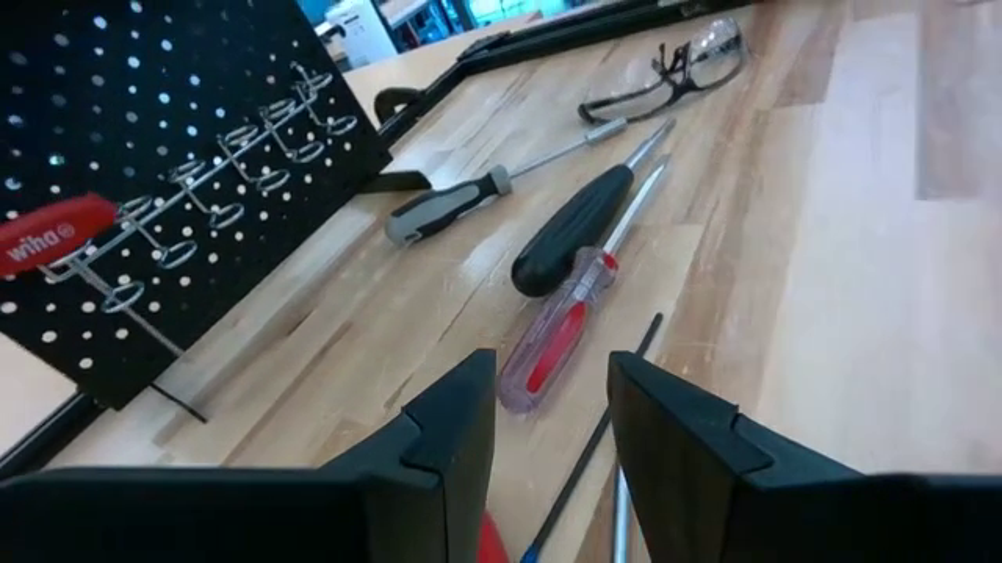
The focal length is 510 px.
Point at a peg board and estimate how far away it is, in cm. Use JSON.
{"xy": [136, 77], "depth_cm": 33.5}
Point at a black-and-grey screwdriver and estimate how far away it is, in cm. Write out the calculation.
Location: (440, 205)
Opposite edges: (387, 234), (615, 120)
Size in the image = √((615 - 387)² + (234 - 120)²) = 255 px
Physical size ≈ 20.2 cm
Distance = focal length · physical size / size in the image = 510 · 20.2 / 255 = 40.4 cm
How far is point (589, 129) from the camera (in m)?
0.434
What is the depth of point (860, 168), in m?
0.266
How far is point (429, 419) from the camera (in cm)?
7.2
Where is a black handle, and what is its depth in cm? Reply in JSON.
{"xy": [572, 232], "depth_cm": 28.6}
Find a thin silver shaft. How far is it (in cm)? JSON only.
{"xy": [652, 180], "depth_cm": 33.4}
